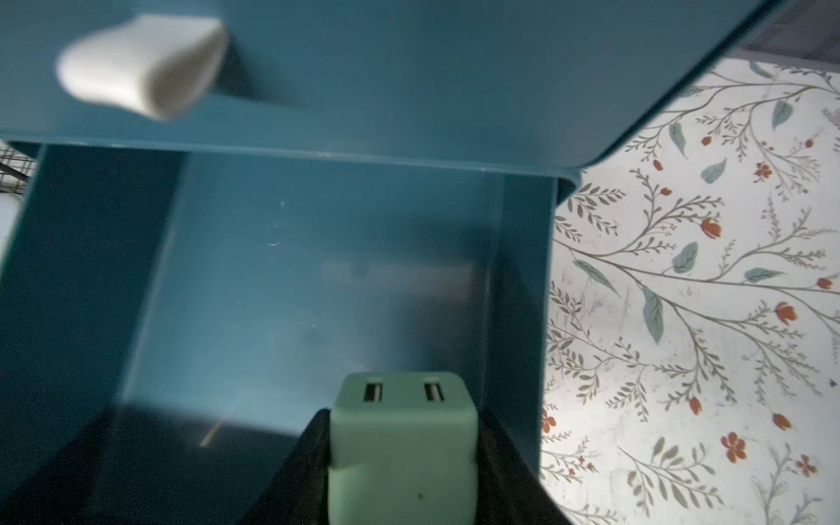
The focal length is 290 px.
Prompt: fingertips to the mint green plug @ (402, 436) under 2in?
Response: Yes

